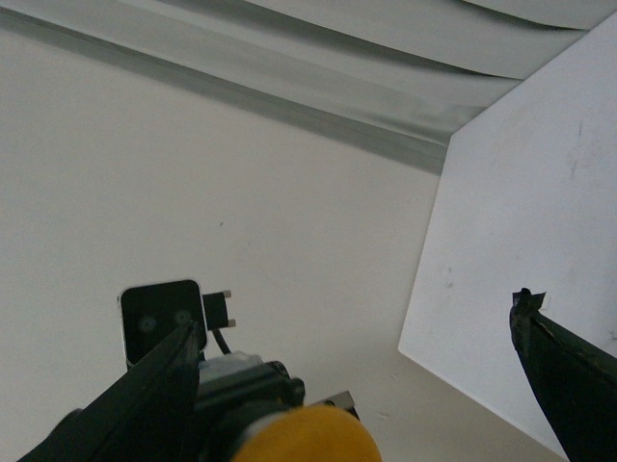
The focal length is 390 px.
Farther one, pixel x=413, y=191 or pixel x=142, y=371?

pixel x=413, y=191

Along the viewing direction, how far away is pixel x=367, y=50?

56.7 cm

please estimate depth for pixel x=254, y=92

78.3 cm

